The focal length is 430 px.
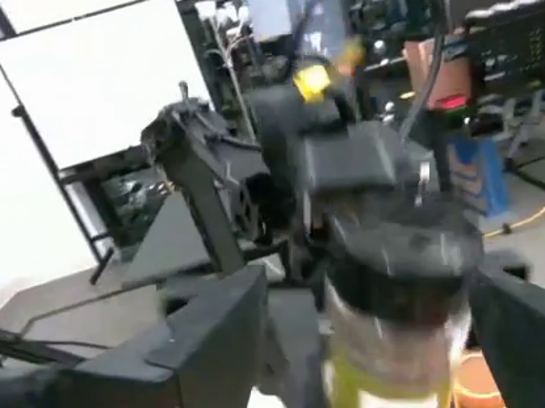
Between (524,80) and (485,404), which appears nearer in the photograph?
(485,404)

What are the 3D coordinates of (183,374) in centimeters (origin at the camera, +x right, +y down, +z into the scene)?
(-1.2, 2.4, 6.2)

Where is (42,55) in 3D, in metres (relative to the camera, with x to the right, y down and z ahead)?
(-1.439, -0.940, 2.921)

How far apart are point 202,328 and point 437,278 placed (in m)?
0.060

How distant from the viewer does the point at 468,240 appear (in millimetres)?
114

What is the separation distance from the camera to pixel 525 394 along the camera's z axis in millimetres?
75

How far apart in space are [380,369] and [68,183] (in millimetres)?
3396

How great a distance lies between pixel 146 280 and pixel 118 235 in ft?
8.137

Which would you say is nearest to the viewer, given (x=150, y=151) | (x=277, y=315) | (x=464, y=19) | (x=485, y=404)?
(x=277, y=315)

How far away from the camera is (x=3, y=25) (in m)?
3.144

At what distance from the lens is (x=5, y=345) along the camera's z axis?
0.631 metres

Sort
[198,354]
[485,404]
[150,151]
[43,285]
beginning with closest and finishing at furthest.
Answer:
[198,354] → [485,404] → [150,151] → [43,285]

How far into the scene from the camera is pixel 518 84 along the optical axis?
2.159 m

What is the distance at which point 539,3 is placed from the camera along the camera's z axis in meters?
2.024

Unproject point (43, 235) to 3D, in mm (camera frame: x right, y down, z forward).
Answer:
(-1584, 222, 3222)

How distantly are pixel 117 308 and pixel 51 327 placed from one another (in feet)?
1.395

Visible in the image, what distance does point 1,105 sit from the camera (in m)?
3.077

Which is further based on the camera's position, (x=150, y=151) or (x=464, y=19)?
(x=464, y=19)

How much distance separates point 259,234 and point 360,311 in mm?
224

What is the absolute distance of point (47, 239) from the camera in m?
3.243

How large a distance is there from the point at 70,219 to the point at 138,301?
3.024ft

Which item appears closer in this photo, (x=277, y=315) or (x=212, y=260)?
(x=277, y=315)

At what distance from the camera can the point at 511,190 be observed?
2.754 metres
